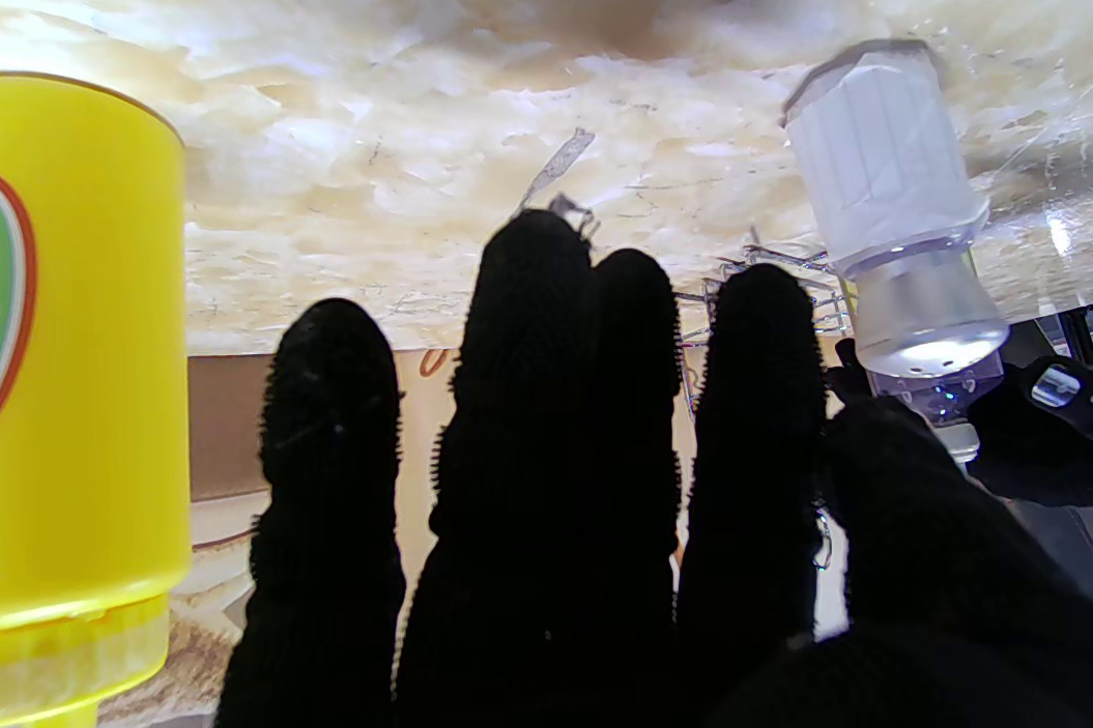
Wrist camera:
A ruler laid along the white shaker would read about 10 cm.
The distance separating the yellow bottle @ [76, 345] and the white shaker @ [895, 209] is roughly 20 cm.
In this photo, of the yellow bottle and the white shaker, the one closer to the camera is the yellow bottle.
